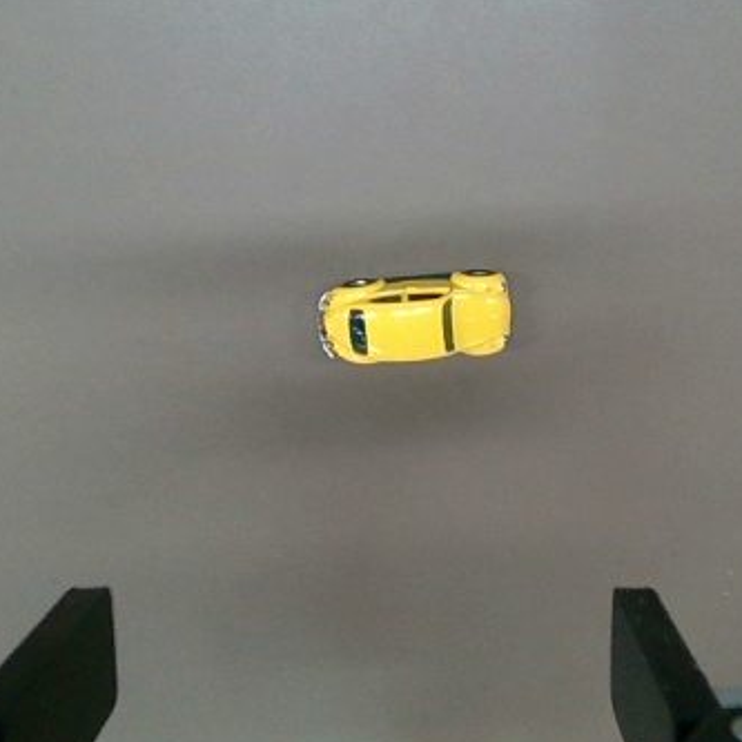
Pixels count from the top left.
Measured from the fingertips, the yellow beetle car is 0.31 m away.
